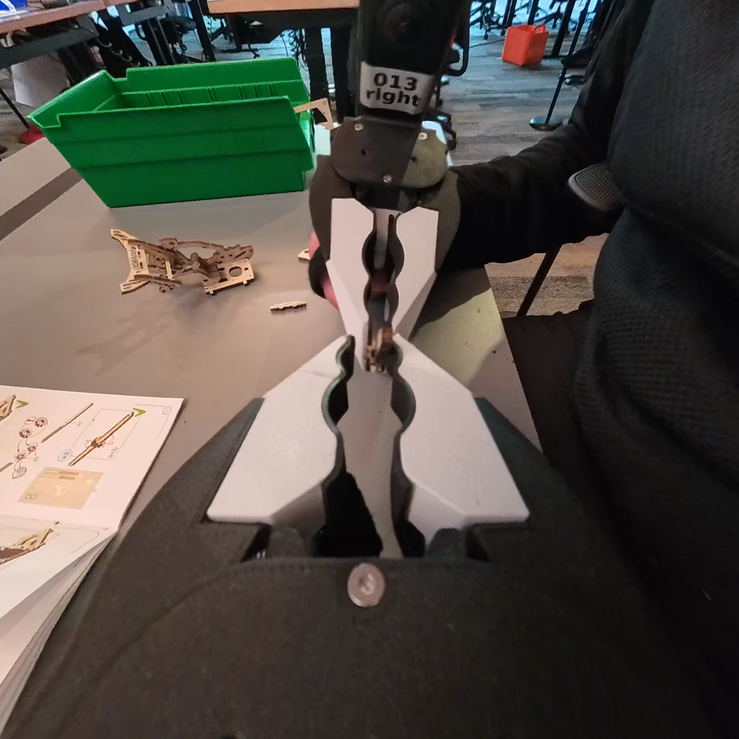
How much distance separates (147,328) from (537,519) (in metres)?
0.33

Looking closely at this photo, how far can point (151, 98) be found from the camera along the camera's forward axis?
1.547 ft

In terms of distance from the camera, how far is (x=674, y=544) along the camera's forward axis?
13.0 cm

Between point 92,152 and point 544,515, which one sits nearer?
point 544,515

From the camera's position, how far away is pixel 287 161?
39.3 cm

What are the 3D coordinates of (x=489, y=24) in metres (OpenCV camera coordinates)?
(1.736, -5.008, 4.504)

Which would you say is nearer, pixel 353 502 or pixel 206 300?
pixel 353 502

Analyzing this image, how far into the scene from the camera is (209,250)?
34.9 centimetres

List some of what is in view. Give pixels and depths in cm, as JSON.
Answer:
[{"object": "partly built wooden model", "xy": [184, 259], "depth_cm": 29.3}, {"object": "green bin", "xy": [180, 132], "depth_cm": 35.2}]

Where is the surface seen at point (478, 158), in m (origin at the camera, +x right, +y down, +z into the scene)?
(0.752, -1.452, 2.137)

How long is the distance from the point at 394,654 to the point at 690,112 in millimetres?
207

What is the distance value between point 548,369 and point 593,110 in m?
0.22

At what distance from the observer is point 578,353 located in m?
0.25

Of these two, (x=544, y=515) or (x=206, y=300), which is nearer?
(x=544, y=515)

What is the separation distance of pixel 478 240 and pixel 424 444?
10.53 inches

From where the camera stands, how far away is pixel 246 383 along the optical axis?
24.1 cm

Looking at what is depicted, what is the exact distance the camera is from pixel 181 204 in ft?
1.36

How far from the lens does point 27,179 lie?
18.99 inches
